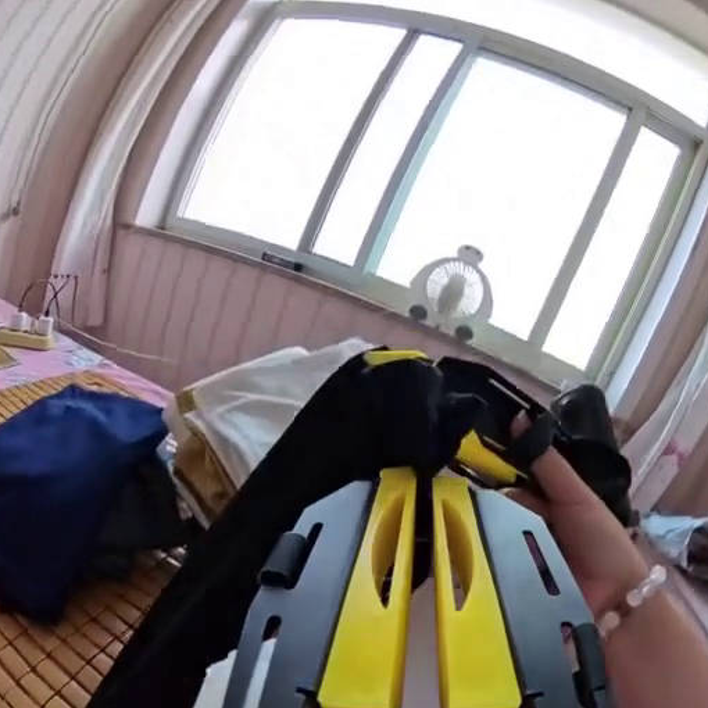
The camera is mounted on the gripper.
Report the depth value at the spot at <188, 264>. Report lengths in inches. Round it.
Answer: Roughly 68 inches.
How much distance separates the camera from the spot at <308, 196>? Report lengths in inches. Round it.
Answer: I'd estimate 68 inches.
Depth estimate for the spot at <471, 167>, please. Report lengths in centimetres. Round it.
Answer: That's 152 centimetres.
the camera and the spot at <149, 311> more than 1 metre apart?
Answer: Yes.
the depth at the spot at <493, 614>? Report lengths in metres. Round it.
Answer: 0.06 metres from the camera.
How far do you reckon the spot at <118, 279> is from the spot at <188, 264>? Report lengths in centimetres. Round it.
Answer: It's about 43 centimetres.
